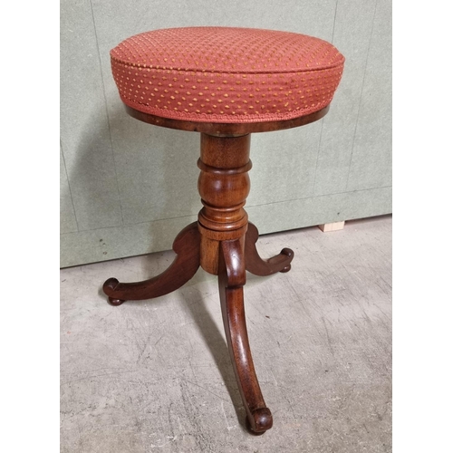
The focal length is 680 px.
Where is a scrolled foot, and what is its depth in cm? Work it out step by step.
Pixel: (240, 333)
Edge pixels: (224, 241), (256, 431)
Span in the image = sqrt((256 - 224)^2 + (431 - 241)^2) = 193 px
Actual span ≈ 31.0 cm
Distance from the camera = focal length * actual span / span in the image = 680 * 31.0 / 193 = 109.2 cm
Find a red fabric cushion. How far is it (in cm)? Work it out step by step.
Pixel: (226, 74)
Edge pixels: (112, 71), (341, 76)
Span in the image = sqrt((341 - 112)^2 + (76 - 71)^2) = 229 px
Actual span ≈ 29.5 cm
Distance from the camera = focal length * actual span / span in the image = 680 * 29.5 / 229 = 87.6 cm
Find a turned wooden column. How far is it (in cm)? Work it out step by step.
Pixel: (223, 194)
Edge pixels: (214, 274), (228, 138)
Span in the image = sqrt((228 - 214)^2 + (274 - 138)^2) = 137 px
Actual span ≈ 21.3 cm
Distance from the camera = focal length * actual span / span in the image = 680 * 21.3 / 137 = 105.7 cm
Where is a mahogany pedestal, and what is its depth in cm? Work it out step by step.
Pixel: (220, 242)
Edge pixels: (215, 125), (255, 432)
Span in the image = sqrt((255 - 215)^2 + (432 - 125)^2) = 310 px
Actual span ≈ 49.7 cm
Distance from the camera = focal length * actual span / span in the image = 680 * 49.7 / 310 = 109.0 cm
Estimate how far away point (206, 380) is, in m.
1.118
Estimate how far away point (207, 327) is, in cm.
123.1
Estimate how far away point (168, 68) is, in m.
0.860
